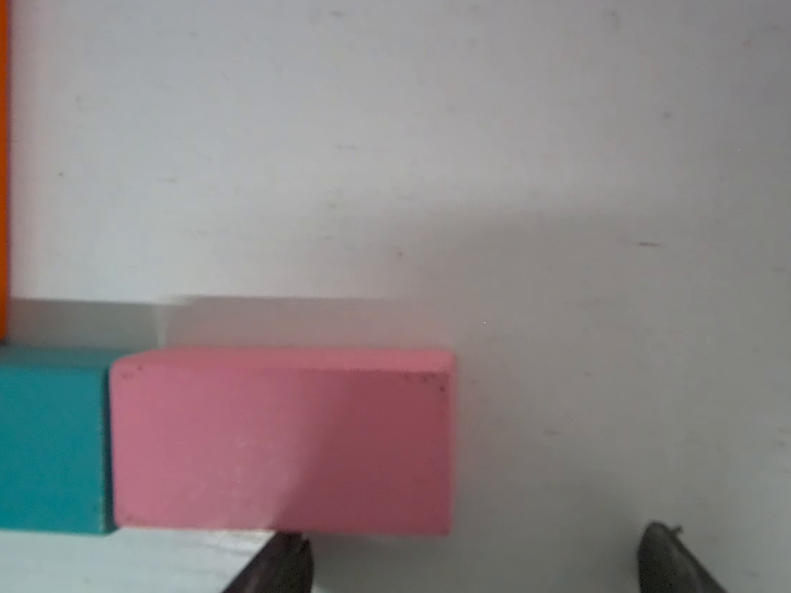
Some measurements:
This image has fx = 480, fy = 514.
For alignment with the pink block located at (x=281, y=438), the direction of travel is left.
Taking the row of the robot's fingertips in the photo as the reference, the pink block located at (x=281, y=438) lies above it.
